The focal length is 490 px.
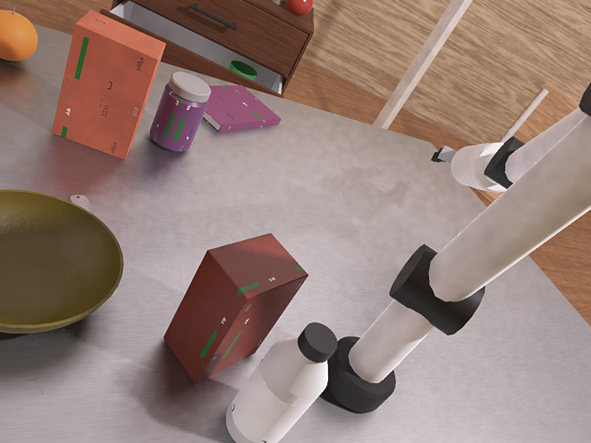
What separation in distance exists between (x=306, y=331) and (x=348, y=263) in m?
0.353

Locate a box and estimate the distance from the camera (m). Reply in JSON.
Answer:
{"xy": [233, 304], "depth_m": 0.415}

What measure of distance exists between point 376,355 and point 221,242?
0.820 feet

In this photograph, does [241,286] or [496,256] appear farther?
[241,286]

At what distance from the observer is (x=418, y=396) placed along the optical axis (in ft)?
1.958

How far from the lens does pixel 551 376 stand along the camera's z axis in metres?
0.763

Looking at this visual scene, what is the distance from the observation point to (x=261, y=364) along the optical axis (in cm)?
41.8

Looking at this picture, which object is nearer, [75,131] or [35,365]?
[35,365]

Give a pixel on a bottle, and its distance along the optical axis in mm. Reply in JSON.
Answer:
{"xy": [282, 386], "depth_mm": 394}

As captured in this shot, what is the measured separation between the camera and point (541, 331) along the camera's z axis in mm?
855

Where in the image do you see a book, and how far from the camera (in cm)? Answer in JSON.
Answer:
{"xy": [237, 109], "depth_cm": 92.7}

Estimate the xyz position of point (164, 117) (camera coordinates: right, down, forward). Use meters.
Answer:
(-0.189, -0.151, 0.712)

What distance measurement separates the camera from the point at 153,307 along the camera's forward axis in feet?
1.687

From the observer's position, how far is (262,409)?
0.414 m

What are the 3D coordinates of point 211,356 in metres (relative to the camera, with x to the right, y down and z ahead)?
(-0.076, 0.123, 0.446)

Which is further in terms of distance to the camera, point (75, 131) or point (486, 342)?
point (486, 342)

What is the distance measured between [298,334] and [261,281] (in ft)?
0.592

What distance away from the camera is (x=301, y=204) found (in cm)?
80.5

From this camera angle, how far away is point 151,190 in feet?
2.147

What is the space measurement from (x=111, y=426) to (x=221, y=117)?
588 mm
